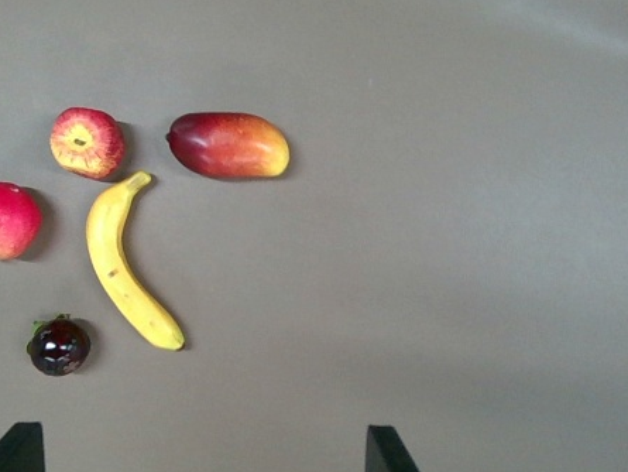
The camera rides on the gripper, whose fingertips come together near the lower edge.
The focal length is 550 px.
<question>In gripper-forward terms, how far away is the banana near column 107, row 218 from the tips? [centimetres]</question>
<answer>40.5</answer>
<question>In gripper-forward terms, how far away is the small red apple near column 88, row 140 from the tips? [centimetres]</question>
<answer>38.1</answer>
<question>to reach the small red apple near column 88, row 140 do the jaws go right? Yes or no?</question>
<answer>no</answer>
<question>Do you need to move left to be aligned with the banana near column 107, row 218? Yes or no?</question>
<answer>yes</answer>
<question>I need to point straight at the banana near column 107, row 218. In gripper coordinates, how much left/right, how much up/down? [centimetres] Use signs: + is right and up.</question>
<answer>(-12.5, 5.6)</answer>
